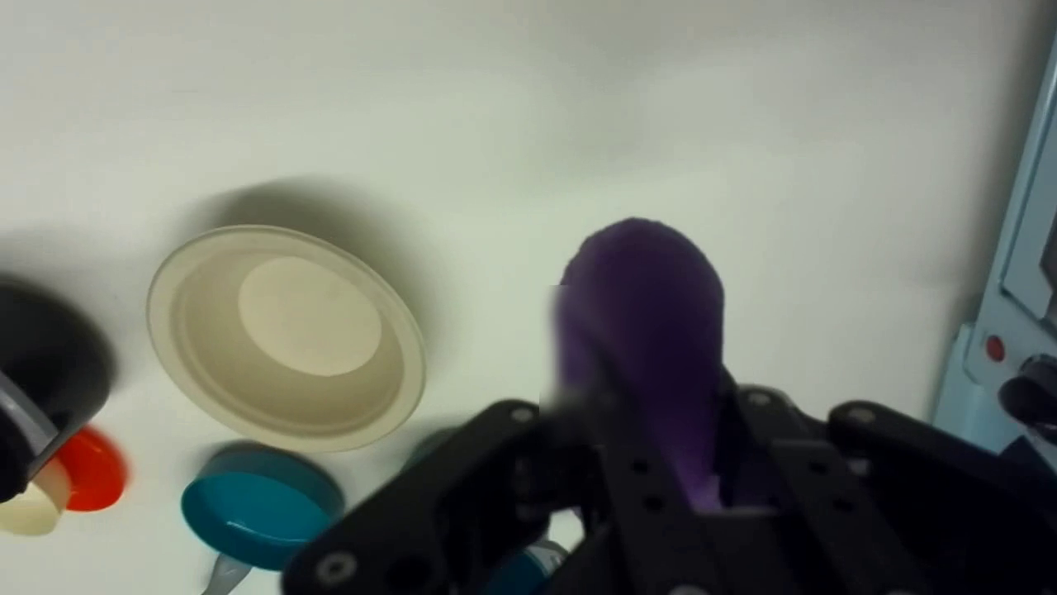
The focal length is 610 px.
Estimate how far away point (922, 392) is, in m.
0.386
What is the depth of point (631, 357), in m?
0.137
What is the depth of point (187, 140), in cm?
31.9
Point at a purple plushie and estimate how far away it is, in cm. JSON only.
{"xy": [637, 321], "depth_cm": 13.8}
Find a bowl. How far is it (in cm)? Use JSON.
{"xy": [287, 337], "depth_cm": 38.4}
